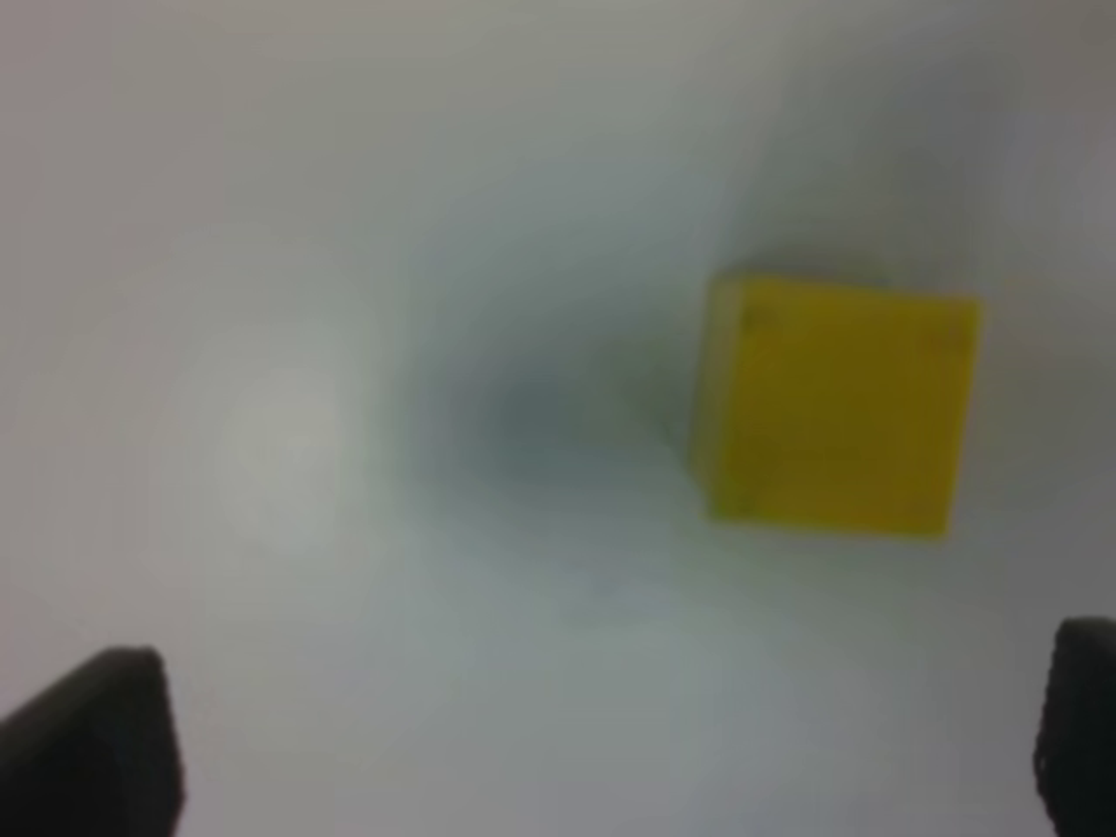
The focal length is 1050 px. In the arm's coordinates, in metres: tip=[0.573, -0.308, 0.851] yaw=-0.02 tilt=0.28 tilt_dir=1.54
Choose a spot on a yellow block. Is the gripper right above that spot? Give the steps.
Yellow block: pixel (834, 384)
Going straight down, the gripper lands at: (576, 528)
Gap right in the picture ≈ 0.041 m
Gap up in the picture ≈ 0.031 m
Picture right, in the arm's axes = (cos(yaw), sin(yaw)) = (cos(-0.02), sin(-0.02)) = (1.000, -0.020)
Picture up, in the arm's axes = (-sin(yaw), cos(yaw)) = (0.020, 1.000)
Move = gap right × picture right + gap up × picture up = 0.041 × (1.000, -0.020) + 0.031 × (0.020, 1.000) = (0.042, 0.030) m
Goal = tip + move = (0.573, -0.308) + (0.042, 0.030) = (0.615, -0.278) m
Length of the move = √(0.042² + 0.030²) = 0.052 m
Lined up (within 0.02 m)? 0.052 ≥ 0.02, so no
